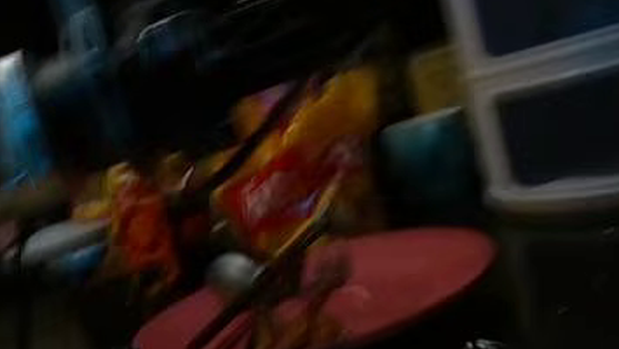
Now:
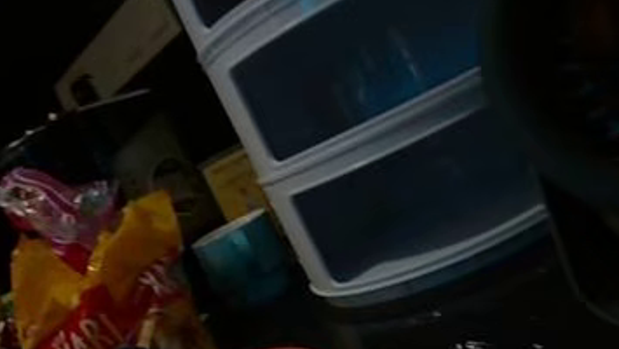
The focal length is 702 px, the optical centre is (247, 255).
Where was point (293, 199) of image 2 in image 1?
[495, 98]
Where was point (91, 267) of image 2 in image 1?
[291, 127]
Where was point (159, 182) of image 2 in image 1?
[367, 62]
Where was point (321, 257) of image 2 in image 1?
[508, 159]
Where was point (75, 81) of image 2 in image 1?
out of view
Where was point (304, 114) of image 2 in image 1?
[528, 14]
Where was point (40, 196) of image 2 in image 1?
hidden
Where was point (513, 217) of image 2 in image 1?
out of view
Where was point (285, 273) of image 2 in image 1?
[466, 173]
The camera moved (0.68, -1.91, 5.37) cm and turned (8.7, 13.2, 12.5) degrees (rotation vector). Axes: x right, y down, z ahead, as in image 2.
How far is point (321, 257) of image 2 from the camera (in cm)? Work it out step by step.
Same point in image 1: (508, 159)
Lens distortion: small
Corrected for the turn = (508, 159) rotated by (-8.7, -13.2, -12.5) degrees = (321, 234)
Parallax in y = 234 - 257 = -23 px
Pixels from centre = 234 - 255 = -21 px
Depth = (focal length * move down - pixels from centre * move ahead) / parallax = (702 * (-1.91) - (-21) * 5.37) / (-23) = (-1340.82 - (-112.77)) / (-23) = -1228.05 / (-23) = 53.4 cm
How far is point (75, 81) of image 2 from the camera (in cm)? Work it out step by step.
Same point in image 1: out of view, so can't triangulate
Estimated depth: about 111.9 cm
